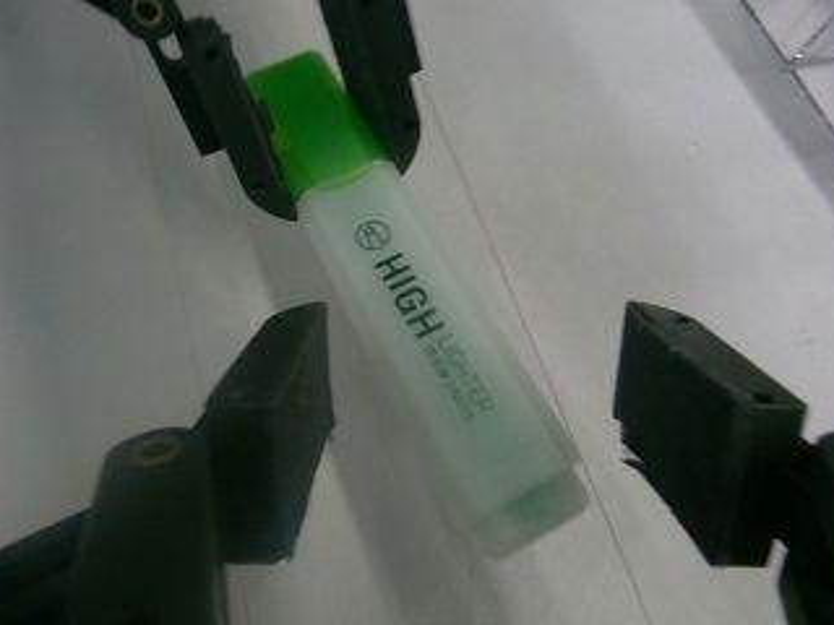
The width of the green highlighter is 2.2 centimeters.
Along the camera's viewing axis, the green highlighter is 9.8 centimeters out.
